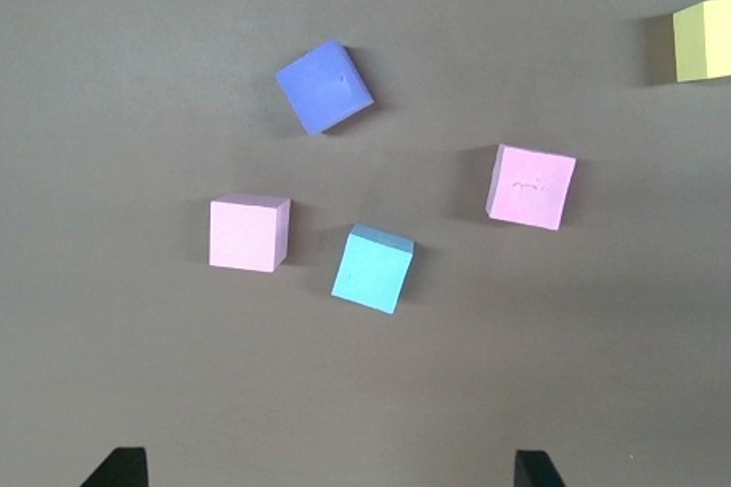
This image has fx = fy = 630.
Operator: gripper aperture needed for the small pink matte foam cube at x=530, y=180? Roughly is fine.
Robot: 64 mm.
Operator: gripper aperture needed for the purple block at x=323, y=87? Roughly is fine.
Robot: 63 mm.
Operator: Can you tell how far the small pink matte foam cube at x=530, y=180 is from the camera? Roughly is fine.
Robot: 533 mm.
